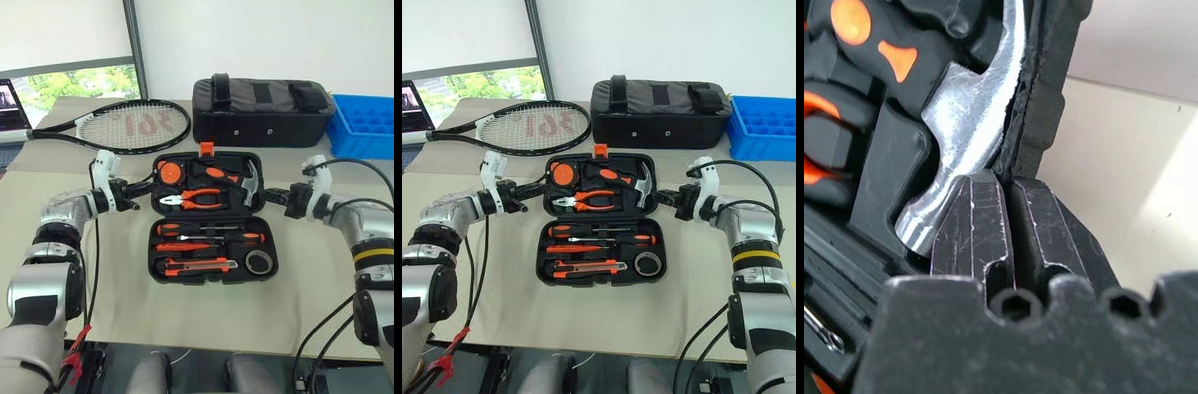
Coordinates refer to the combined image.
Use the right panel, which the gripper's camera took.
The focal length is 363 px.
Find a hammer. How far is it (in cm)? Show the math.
Location: (971, 129)
Opposite edges: (902, 242), (1024, 5)
Span in the image = √((1024 − 902)² + (242 − 5)²) = 267 px
Actual span ≈ 8.4 cm
Depth = focal length × actual span / span in the image = 363 × 8.4 / 267 = 11.4 cm
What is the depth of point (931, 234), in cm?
12.2
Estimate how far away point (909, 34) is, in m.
0.13
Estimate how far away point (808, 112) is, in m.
0.18
